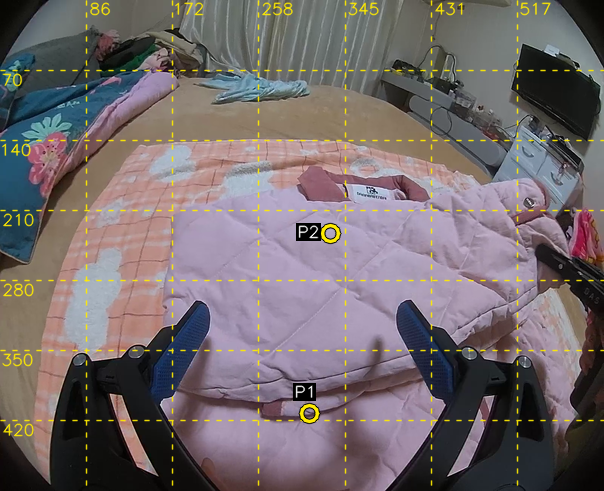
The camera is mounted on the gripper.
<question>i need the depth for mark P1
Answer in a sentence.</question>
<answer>Mark P1 sits about 5.2 in away.</answer>
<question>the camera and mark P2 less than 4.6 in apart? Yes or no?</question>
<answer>No</answer>
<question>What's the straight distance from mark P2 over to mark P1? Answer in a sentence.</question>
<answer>They're about 5.8 in apart.</answer>
